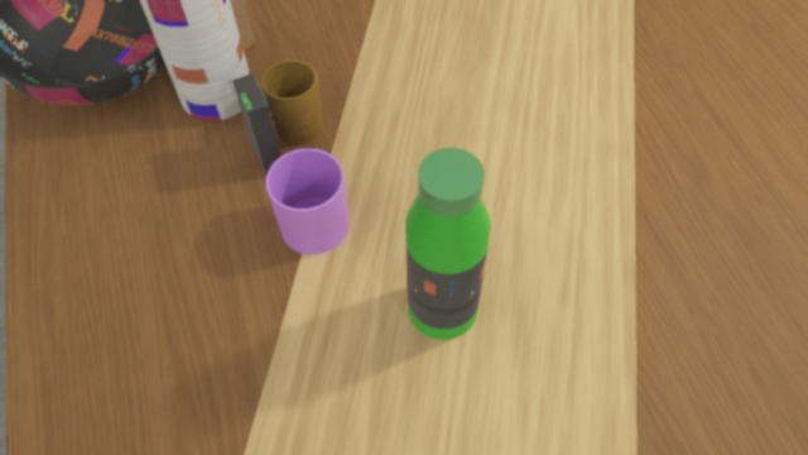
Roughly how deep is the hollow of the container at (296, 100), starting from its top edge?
4.6 cm

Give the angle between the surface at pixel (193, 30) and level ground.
90°

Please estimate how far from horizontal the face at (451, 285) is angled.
90°

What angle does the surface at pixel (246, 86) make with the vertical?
90°

